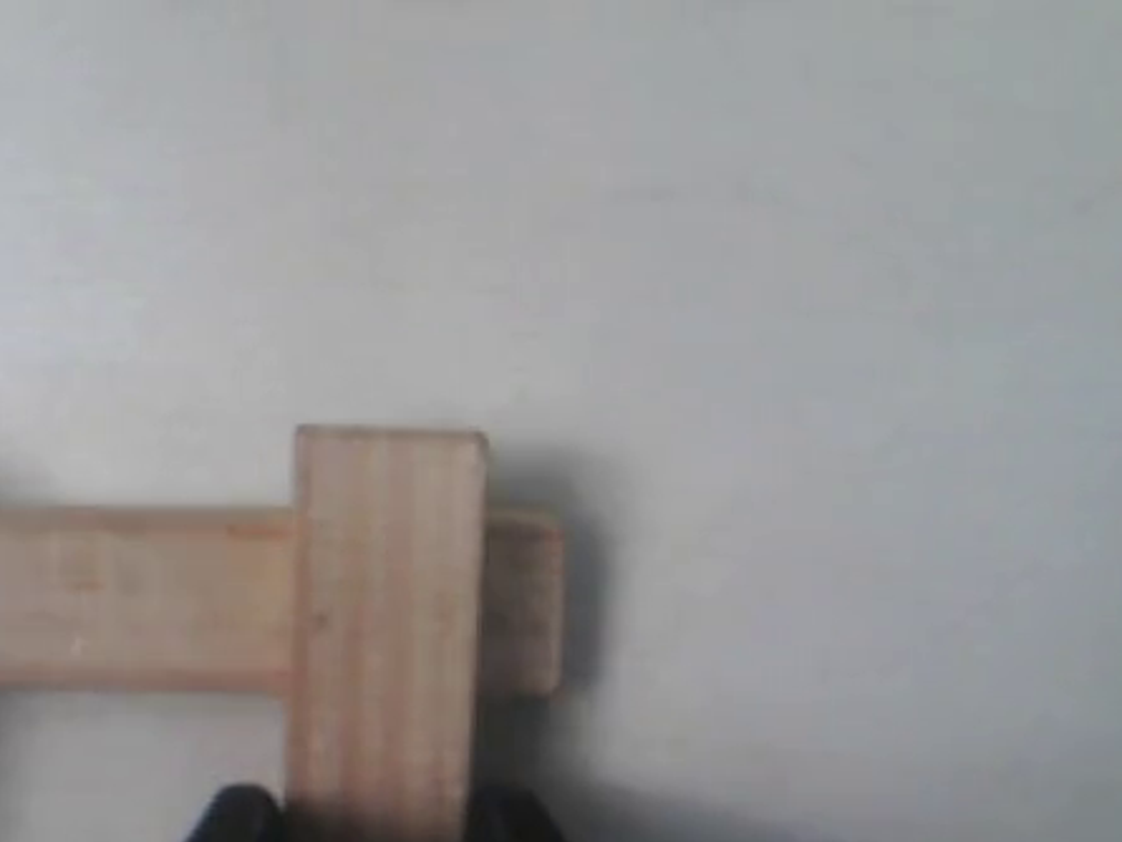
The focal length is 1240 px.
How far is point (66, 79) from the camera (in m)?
0.133
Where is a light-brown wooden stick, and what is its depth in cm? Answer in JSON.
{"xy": [392, 502], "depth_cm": 10.2}
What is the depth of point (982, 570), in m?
0.119
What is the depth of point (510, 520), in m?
0.111
